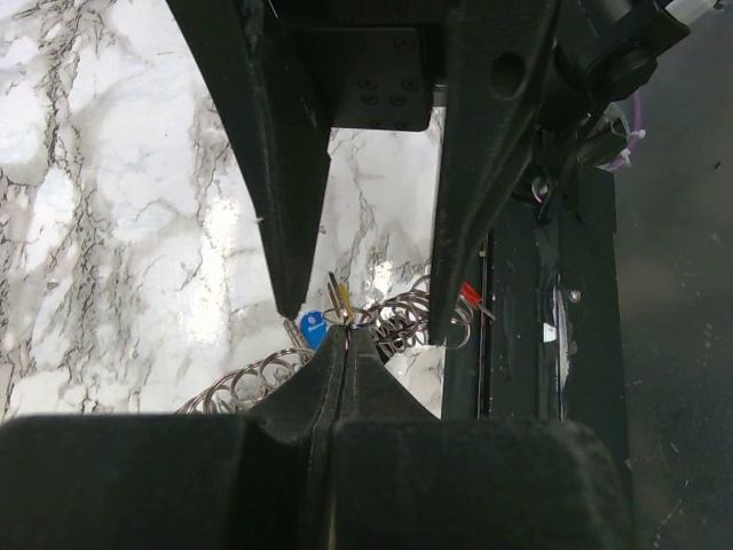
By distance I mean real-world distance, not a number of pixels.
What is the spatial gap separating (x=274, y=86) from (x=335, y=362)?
75 millimetres

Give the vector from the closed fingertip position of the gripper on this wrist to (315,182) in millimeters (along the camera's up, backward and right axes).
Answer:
(52, -6, -12)

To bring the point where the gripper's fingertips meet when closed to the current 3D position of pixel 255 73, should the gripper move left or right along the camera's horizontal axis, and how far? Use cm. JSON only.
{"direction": "left", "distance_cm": 2.2}

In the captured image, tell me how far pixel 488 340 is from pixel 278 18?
0.29m

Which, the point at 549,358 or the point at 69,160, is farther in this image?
the point at 549,358

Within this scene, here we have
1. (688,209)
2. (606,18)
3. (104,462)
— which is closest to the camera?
(104,462)

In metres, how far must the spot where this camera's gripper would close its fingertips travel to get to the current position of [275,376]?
0.17

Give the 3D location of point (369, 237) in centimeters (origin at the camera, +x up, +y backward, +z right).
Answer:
(3.4, -35.5, 0.0)

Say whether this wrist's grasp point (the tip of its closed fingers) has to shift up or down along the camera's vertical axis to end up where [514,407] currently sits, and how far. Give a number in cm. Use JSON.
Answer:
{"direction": "down", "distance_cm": 7.9}

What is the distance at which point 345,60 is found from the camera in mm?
140

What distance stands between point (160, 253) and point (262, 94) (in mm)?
230

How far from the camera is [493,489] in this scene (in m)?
0.03

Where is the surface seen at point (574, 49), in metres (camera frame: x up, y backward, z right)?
(0.174, -0.335, 0.155)

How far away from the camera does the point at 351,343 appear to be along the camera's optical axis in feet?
0.41

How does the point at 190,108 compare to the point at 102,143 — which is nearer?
the point at 102,143

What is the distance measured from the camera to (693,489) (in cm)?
36.0

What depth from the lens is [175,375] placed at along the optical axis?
0.955ft

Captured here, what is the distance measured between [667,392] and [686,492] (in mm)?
78

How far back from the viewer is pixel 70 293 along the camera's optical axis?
0.949 ft

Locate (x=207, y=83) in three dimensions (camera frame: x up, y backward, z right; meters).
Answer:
(0.052, -0.118, -0.043)

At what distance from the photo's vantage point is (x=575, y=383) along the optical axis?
1.184 feet

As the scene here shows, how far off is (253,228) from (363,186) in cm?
9.6

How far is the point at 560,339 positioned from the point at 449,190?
0.975 ft

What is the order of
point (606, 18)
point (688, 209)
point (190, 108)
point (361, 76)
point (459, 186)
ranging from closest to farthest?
point (459, 186)
point (361, 76)
point (606, 18)
point (190, 108)
point (688, 209)

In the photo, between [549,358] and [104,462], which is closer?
[104,462]

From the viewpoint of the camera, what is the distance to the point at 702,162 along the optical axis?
1.560ft

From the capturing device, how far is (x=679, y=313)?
409mm
